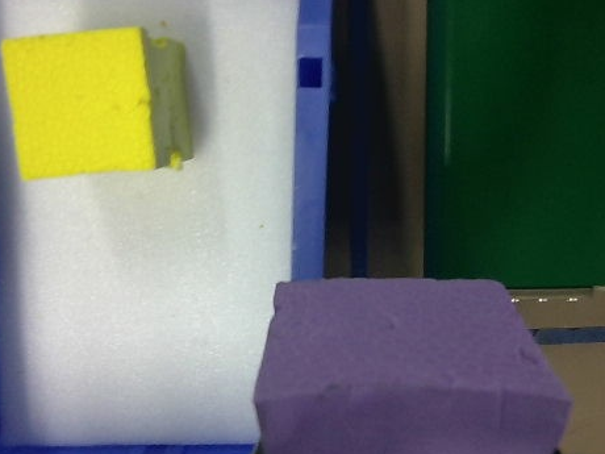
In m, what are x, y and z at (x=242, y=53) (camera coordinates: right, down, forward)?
(-0.030, -0.087, 0.305)

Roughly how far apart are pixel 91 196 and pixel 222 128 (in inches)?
3.08

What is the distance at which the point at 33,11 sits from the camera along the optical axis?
312 mm

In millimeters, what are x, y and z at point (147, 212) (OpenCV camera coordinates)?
(-80, -8, 322)

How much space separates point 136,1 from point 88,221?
115 millimetres

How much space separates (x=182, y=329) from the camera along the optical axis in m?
0.329

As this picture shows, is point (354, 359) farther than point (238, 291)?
No

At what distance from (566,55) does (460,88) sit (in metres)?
0.049

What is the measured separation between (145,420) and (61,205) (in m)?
0.123

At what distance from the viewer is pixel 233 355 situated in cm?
32.8

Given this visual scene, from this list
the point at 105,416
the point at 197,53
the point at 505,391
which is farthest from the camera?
the point at 105,416

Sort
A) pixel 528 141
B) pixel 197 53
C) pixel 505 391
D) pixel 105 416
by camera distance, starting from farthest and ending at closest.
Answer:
pixel 105 416
pixel 197 53
pixel 528 141
pixel 505 391

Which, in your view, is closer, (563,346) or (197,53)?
(197,53)

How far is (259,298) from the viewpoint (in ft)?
1.057

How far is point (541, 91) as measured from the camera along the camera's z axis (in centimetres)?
26.7

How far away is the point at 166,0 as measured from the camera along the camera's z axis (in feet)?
1.001

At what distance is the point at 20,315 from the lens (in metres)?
0.337

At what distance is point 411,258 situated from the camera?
0.343 meters

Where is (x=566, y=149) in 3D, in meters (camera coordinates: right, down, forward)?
(0.120, -0.035, 0.269)

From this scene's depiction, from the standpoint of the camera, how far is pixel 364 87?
332 millimetres

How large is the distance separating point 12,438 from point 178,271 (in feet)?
0.435

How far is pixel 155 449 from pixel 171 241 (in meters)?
0.114
